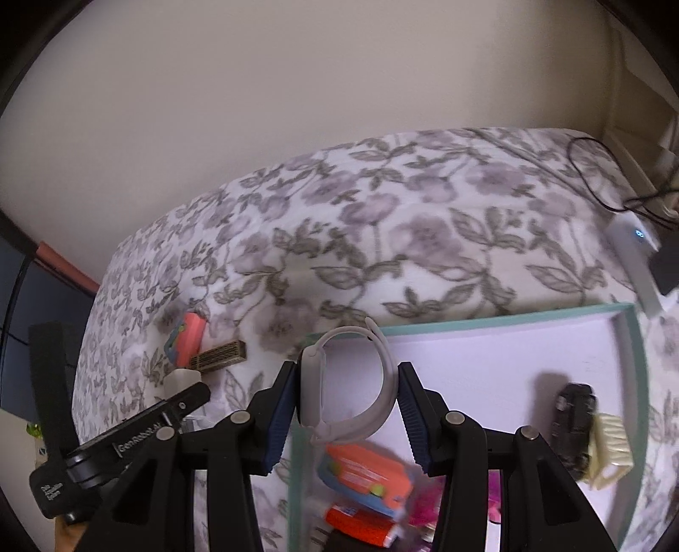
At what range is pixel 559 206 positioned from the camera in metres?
0.201

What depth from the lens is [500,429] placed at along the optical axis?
15.1cm

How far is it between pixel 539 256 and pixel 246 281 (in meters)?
0.317

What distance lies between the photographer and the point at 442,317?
20.7cm

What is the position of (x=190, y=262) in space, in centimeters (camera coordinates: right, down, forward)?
(-25.1, -6.0, 37.0)

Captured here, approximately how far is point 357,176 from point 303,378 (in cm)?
28.4

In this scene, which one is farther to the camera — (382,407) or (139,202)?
(139,202)

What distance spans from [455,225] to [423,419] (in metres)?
0.215

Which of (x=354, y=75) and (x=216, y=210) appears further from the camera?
(x=216, y=210)

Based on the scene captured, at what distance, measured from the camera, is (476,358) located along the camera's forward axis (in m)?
0.180

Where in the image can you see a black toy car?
(572, 420)

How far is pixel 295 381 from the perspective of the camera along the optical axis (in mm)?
109

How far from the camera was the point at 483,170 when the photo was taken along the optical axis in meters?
0.254

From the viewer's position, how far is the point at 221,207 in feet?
1.335

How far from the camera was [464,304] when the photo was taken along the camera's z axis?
0.203 meters

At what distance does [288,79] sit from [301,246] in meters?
0.271

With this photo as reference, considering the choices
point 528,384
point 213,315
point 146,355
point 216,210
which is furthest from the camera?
point 216,210

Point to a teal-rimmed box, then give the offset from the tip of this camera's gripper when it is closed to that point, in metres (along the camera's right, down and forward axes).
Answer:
(467, 325), offset (0.087, -0.017, 0.045)

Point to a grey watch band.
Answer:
[312,382]

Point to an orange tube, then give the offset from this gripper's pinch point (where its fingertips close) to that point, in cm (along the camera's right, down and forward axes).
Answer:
[361,522], offset (1.1, 12.1, 0.5)

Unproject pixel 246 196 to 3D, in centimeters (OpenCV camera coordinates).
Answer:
(-16.2, -17.0, 38.8)
